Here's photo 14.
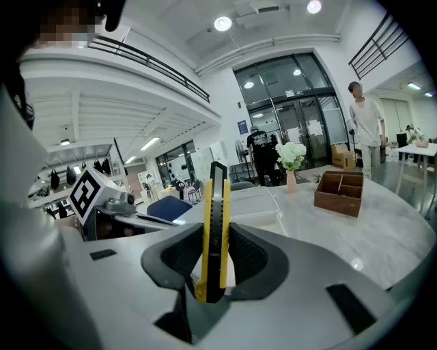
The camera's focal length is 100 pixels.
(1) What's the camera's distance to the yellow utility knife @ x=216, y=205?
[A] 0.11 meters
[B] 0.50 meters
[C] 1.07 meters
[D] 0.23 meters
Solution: [A] 0.11 meters
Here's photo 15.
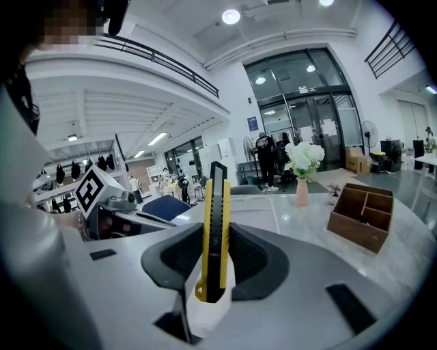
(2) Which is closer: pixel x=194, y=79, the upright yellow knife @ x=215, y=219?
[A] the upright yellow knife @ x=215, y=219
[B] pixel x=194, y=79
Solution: [A] the upright yellow knife @ x=215, y=219
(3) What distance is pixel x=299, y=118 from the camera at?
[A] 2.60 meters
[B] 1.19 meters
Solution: [A] 2.60 meters
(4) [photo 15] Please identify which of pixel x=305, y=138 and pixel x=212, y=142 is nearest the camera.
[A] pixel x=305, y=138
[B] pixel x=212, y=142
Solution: [A] pixel x=305, y=138
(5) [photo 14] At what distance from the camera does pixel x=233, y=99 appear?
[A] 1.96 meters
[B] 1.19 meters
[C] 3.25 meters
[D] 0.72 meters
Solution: [C] 3.25 meters
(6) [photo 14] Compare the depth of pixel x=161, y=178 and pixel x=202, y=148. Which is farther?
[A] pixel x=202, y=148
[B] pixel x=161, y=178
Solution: [B] pixel x=161, y=178
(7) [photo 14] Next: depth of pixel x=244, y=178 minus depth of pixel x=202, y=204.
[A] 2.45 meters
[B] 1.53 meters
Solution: [A] 2.45 meters
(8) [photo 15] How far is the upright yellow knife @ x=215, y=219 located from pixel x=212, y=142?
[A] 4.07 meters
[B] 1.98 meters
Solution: [A] 4.07 meters
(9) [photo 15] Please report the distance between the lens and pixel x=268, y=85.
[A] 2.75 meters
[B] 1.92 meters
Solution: [A] 2.75 meters
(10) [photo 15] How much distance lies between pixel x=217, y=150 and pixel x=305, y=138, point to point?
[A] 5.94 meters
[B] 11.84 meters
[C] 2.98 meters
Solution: [C] 2.98 meters
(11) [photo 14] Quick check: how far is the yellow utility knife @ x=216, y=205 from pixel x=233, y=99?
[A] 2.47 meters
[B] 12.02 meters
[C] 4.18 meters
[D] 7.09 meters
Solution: [C] 4.18 meters
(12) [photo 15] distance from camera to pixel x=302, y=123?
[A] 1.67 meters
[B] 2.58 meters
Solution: [B] 2.58 meters
